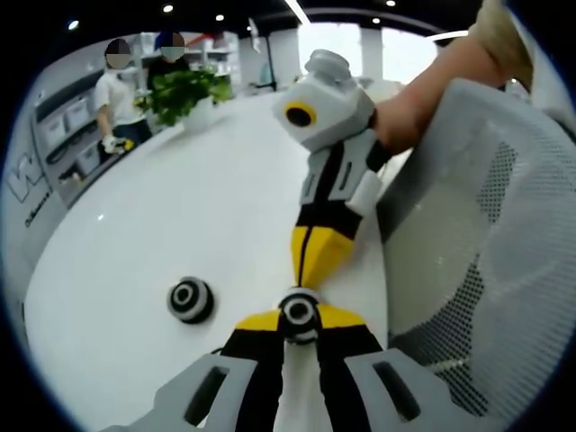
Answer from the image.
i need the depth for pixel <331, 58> ~106 millimeters
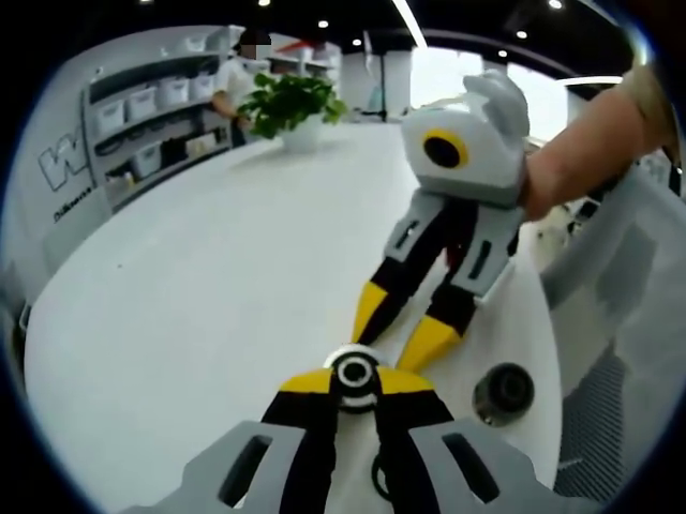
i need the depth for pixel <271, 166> ~562 millimeters
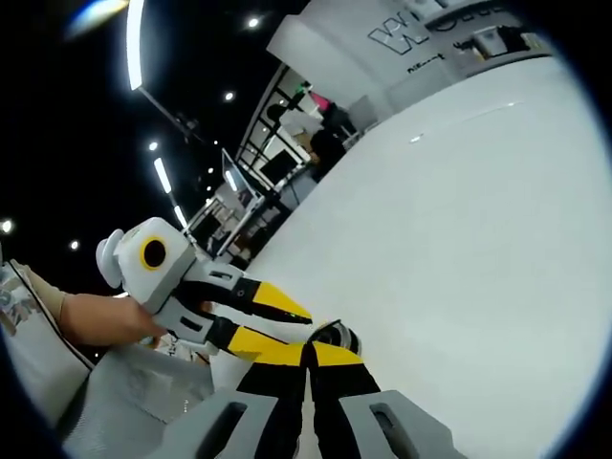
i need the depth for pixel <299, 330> ~201 millimeters
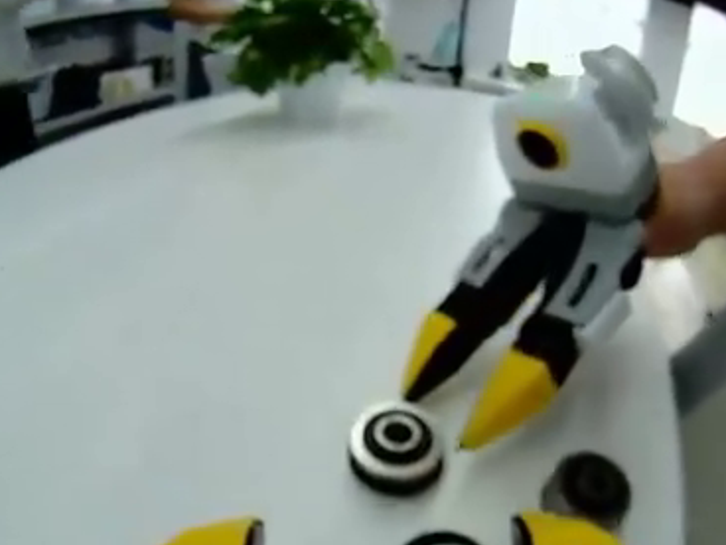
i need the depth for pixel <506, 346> ~253 millimeters
